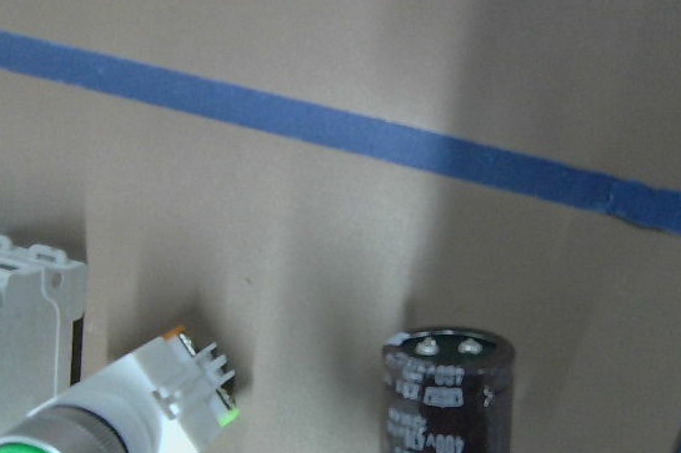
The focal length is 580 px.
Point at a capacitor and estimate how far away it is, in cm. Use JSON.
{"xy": [446, 375], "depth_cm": 12.2}
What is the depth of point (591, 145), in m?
0.142
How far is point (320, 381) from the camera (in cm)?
16.9
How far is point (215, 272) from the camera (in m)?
0.165
